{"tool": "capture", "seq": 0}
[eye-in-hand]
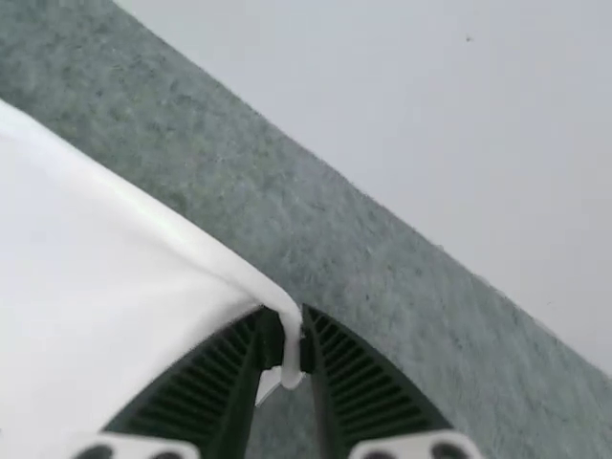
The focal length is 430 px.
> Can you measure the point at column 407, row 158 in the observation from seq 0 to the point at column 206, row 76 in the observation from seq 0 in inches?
~5.6 in
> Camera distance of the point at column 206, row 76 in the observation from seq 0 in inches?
~11.0 in
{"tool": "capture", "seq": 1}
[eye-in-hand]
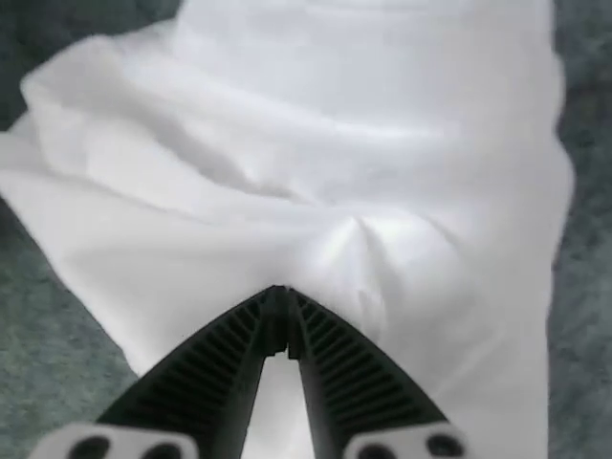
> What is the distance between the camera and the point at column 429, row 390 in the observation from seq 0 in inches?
~11.7 in
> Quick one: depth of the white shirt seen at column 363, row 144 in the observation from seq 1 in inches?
~4.1 in
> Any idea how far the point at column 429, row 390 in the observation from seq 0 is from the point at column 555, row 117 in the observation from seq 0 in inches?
~7.5 in
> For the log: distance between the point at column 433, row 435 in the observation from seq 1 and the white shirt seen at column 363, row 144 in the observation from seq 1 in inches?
~2.5 in
